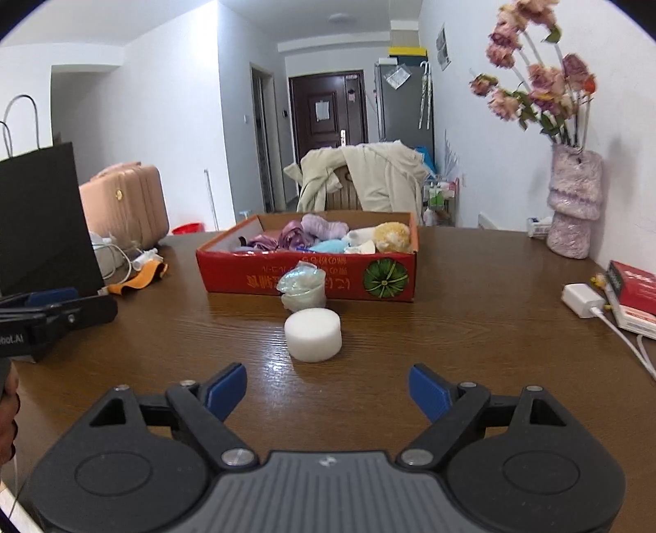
1. If you measured straight from the yellow plush near <392, 238> to pixel <307, 303> with a ruler, what would you get in millimetres?
185
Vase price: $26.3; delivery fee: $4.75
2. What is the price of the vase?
The vase costs $26.3.
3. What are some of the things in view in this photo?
In view are a red box of soft items, a round white puck, a vase of flowers, a pink case, a black bag and a white charger on a brown table.
4. Estimate the camera's range to the white foam puck near <313, 334>. I need it in millimetres.
299
5. Pixel <80, 367> vs the purple satin cloth near <293, 236>: is the first one farther from the camera?
no
6. Compute the depth difference, the yellow plush near <392, 238> minus the brown desk near <451, 328>. I need it in millimetres.
123
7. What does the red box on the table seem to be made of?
It seems to be made of cardboard.
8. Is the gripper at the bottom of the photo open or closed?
The gripper is open, with its blue-tipped fingers spread apart.
